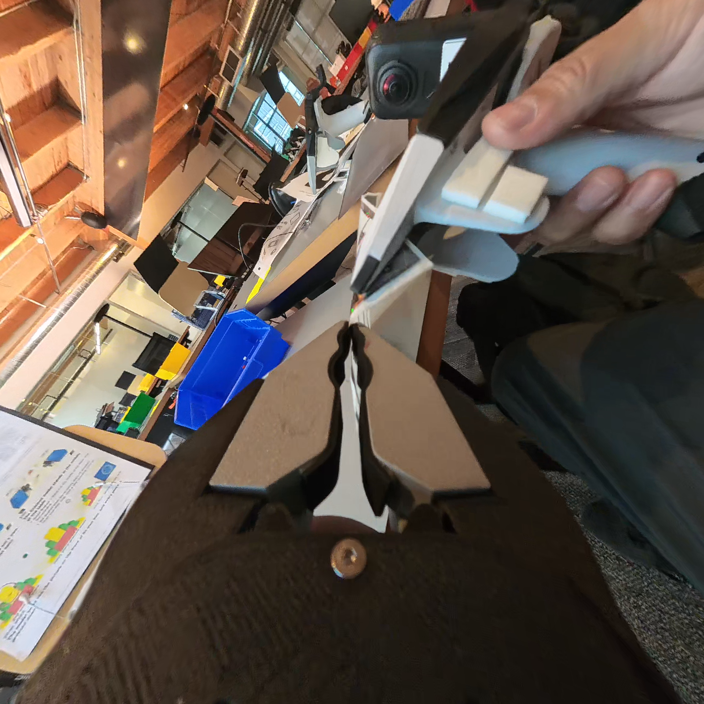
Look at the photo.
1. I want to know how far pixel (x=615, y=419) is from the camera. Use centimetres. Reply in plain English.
The distance from the camera to pixel (x=615, y=419) is 22.5 cm.
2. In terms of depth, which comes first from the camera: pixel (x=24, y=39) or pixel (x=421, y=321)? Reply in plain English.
Of pixel (x=24, y=39) and pixel (x=421, y=321), the camera is closer to pixel (x=421, y=321).
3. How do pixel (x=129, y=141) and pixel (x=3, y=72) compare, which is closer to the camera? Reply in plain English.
Between pixel (x=3, y=72) and pixel (x=129, y=141), the nearer to the camera turns out to be pixel (x=3, y=72).
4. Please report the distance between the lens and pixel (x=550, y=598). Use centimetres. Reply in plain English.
Pixel (x=550, y=598) appears at a camera distance of 4.6 cm.
